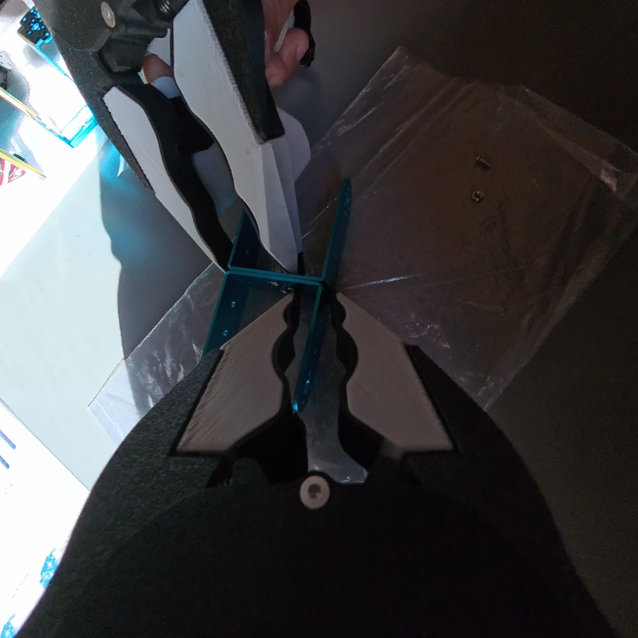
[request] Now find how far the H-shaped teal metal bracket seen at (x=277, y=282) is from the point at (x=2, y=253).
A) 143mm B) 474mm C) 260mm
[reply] C)
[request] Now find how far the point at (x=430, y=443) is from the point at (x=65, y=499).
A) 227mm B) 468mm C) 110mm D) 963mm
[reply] A)
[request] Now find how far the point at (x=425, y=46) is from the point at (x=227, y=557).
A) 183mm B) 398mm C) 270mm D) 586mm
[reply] C)
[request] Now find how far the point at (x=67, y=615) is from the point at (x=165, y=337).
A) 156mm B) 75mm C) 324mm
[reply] A)
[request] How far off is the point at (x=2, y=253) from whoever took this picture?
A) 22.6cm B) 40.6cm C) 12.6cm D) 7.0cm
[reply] A)
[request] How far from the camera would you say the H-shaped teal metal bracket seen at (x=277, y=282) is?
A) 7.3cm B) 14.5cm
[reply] B)
